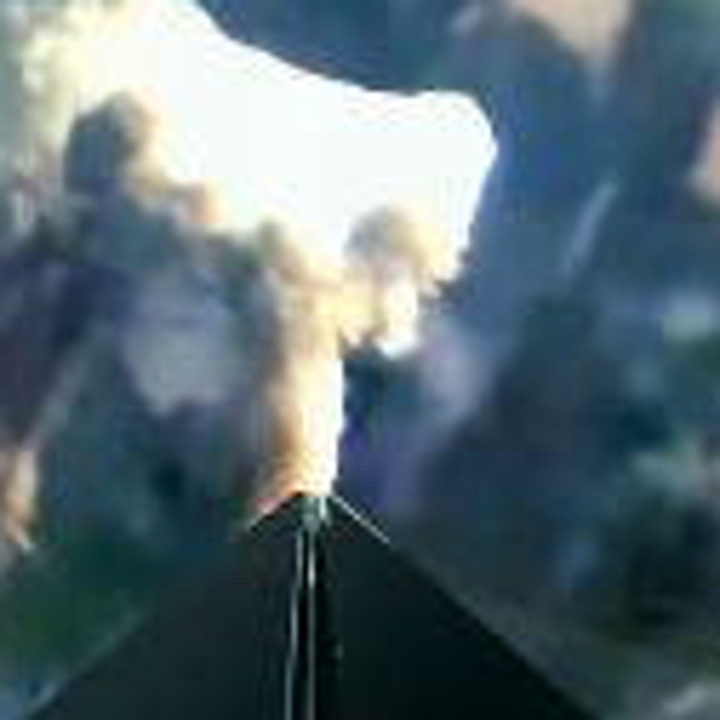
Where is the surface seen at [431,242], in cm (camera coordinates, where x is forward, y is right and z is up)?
(39.6, 2.1, 3.5)

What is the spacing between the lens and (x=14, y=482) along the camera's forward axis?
0.43 m

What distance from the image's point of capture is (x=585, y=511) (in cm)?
37.2

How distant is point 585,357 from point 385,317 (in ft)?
0.20

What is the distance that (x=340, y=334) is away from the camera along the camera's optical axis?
15.79 inches

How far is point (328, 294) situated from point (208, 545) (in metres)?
0.09

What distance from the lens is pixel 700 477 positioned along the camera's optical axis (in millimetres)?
363

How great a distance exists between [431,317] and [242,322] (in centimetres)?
6.1

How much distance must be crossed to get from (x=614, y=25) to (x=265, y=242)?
0.12 meters

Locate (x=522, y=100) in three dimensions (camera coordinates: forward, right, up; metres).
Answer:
(0.392, 0.048, 0.077)

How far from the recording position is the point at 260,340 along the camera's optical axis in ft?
1.34

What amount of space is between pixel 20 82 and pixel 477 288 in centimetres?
17.7

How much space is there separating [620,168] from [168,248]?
144mm

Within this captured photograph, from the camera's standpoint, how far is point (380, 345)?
0.40m

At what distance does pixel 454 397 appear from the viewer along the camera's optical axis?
388 mm

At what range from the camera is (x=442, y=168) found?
15.64 inches

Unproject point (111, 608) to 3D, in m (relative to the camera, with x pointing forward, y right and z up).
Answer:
(0.415, -0.079, -0.080)

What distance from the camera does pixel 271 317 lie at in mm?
409
